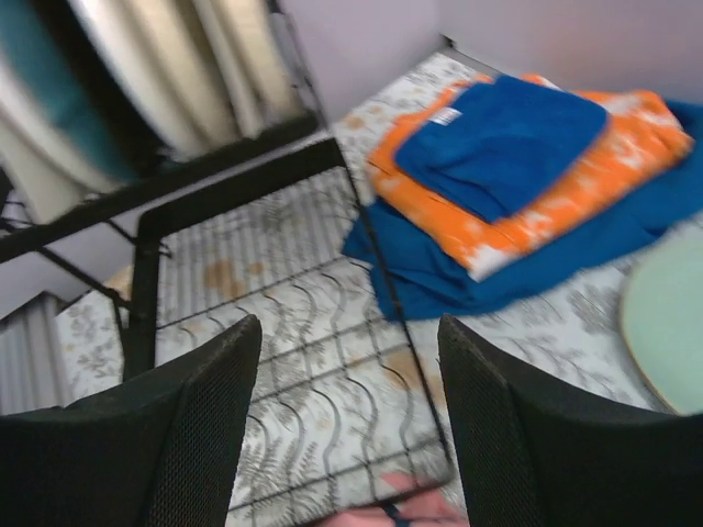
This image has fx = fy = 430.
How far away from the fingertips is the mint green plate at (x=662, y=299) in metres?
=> 0.357 meters
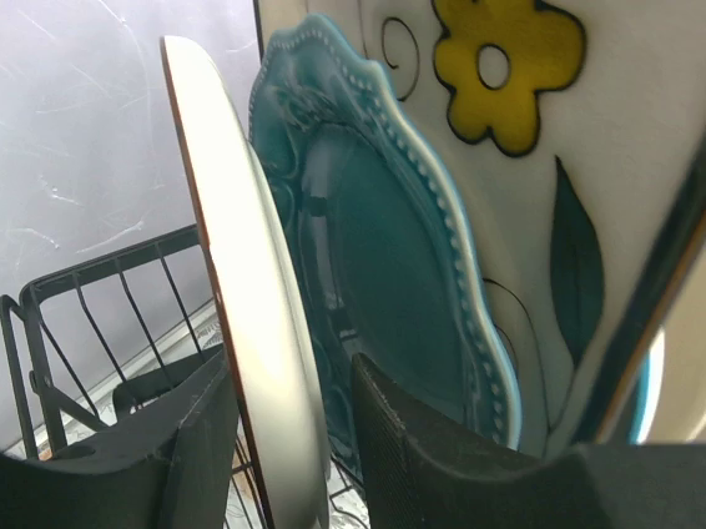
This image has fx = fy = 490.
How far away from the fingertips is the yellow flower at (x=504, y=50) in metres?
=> 0.098 meters
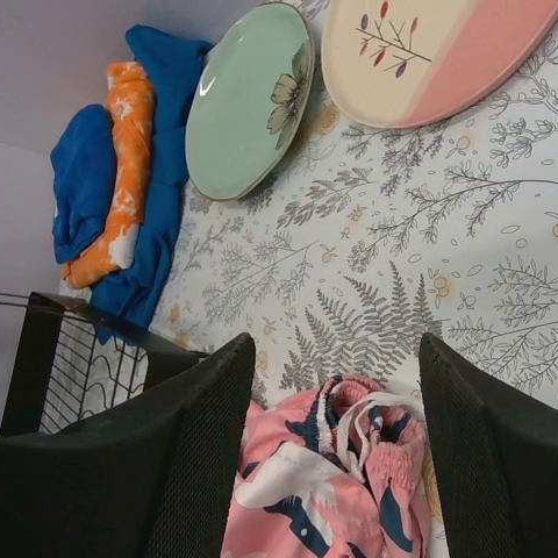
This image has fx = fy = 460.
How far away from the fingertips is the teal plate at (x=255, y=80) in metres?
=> 0.392 meters
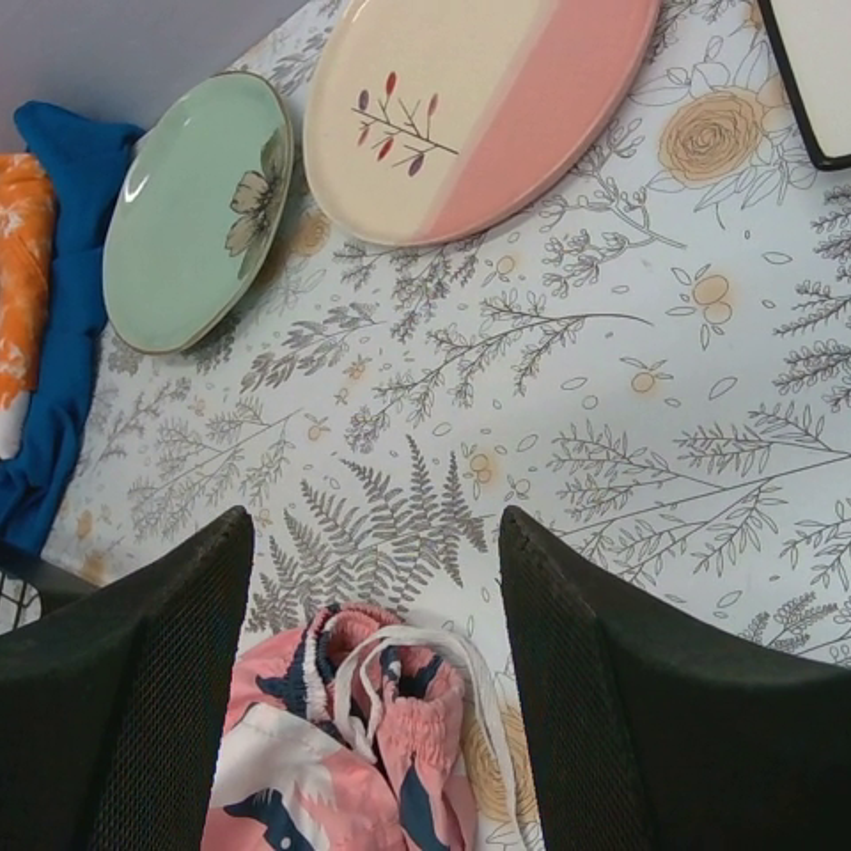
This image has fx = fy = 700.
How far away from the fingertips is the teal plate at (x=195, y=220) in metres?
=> 0.393 meters
